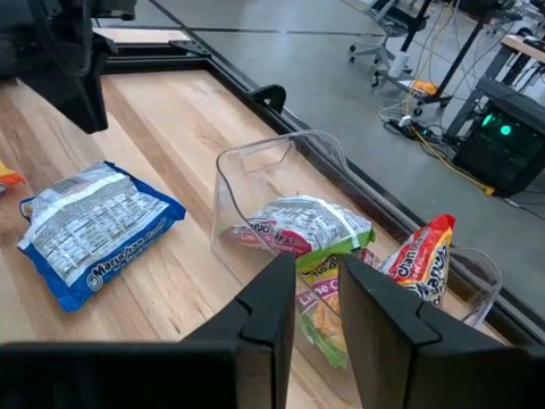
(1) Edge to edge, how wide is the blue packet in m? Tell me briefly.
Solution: The blue packet is roughly 0.119m across.
